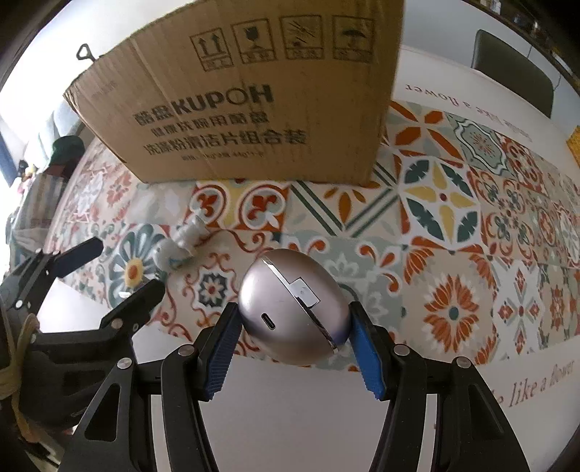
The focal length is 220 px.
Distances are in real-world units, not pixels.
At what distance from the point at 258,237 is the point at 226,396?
0.122 metres

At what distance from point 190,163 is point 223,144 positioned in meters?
0.045

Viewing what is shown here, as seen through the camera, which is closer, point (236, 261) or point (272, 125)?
point (272, 125)

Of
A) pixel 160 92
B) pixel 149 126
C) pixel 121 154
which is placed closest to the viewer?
pixel 160 92

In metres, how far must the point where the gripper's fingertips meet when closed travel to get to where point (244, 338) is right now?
0.046

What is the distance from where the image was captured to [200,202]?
18.7 centimetres

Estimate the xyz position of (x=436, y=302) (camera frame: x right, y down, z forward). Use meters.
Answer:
(0.104, 0.038, 0.136)

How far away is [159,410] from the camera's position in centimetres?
12.8

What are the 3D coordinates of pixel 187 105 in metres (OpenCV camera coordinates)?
(-0.068, -0.092, 0.109)

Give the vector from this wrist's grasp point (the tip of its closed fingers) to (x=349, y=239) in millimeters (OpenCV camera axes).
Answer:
(40, -44, 31)

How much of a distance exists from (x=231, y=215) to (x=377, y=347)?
147 mm

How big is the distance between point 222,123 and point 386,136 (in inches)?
6.25

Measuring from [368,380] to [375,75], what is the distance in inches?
5.47

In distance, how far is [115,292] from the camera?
16.8cm

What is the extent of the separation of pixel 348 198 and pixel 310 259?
8.2cm

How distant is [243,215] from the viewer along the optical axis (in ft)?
0.579

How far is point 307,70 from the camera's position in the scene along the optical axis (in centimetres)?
8.4

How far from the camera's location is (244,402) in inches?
5.07

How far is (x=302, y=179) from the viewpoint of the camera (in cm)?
17.9

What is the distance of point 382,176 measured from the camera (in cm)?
17.5

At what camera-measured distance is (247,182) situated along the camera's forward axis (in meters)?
0.188

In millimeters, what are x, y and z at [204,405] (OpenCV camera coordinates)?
(-67, 118, 129)

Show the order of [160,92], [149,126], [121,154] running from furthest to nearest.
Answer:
[121,154] > [149,126] > [160,92]

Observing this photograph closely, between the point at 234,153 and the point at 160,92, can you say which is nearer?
the point at 160,92

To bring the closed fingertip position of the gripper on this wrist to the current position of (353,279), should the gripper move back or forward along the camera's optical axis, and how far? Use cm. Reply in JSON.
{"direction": "forward", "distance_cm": 2.1}

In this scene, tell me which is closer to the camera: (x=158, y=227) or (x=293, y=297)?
(x=293, y=297)

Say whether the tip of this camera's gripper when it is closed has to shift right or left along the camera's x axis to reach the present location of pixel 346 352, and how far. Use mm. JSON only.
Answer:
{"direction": "right", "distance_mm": 34}
